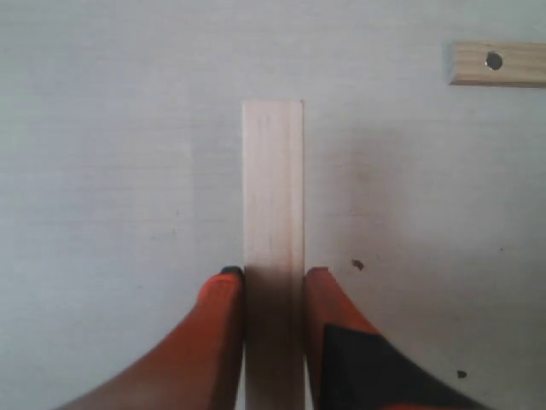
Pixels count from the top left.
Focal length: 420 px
What's the depth to the spot at [470, 307]? -> 181 millimeters
The spot at [177, 366]: more than 120 millimeters from the lens or not? Return a boolean. -> false
What's the distance from my viewpoint to the spot at [389, 20]? -> 187 millimeters
So how far is the spot at [368, 309] from the spot at [177, 366]? -> 124 millimeters
What's the distance between the spot at [470, 307] and the spot at [177, 74]? -> 159 millimeters
